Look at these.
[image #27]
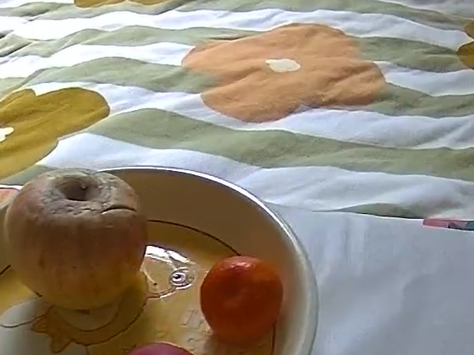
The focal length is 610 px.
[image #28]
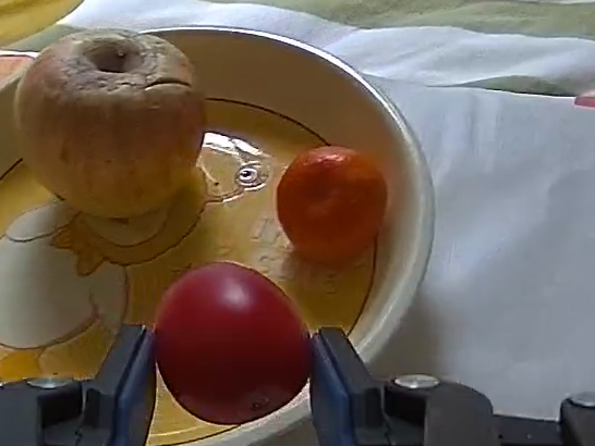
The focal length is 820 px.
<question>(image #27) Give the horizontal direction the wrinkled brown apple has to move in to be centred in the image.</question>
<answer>right</answer>
